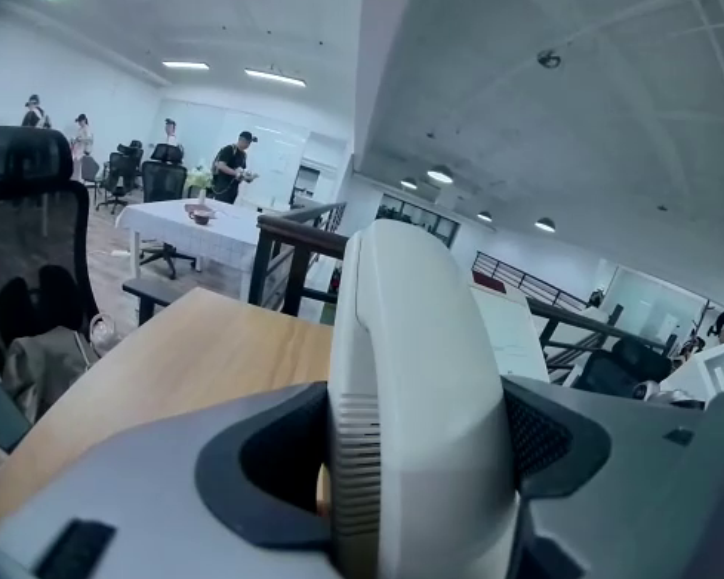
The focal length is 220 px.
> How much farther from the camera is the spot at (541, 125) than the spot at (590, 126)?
That's about 0.54 metres.
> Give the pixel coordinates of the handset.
(410, 376)
